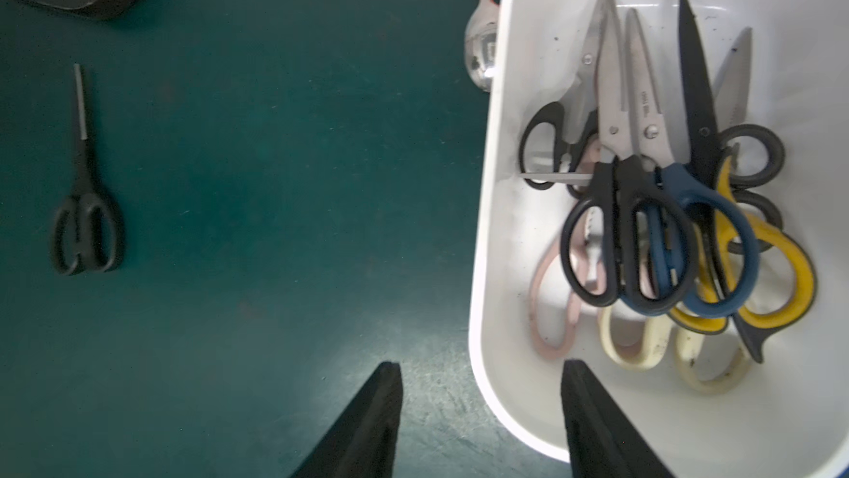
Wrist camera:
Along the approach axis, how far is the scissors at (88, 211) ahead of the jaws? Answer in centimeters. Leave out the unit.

18.6

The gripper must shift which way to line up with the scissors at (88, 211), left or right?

left

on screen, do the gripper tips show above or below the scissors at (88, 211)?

below

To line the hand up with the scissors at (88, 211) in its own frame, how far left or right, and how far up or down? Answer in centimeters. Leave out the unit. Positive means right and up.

(-34.0, -4.7)

